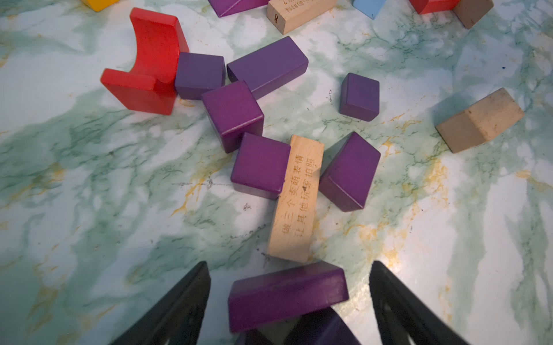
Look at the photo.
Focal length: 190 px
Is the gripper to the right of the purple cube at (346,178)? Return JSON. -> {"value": false}
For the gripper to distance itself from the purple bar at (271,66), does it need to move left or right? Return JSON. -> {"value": "right"}
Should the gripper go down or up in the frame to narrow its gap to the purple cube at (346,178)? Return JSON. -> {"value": "up"}
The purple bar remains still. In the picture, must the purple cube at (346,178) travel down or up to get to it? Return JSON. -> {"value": "up"}
